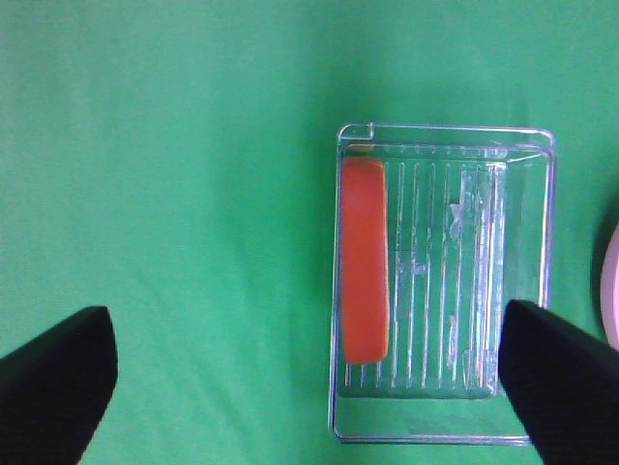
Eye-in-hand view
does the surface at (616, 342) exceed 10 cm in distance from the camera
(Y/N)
Y.
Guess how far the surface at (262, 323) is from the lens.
33.7 cm.
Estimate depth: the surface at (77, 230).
32.7 cm.
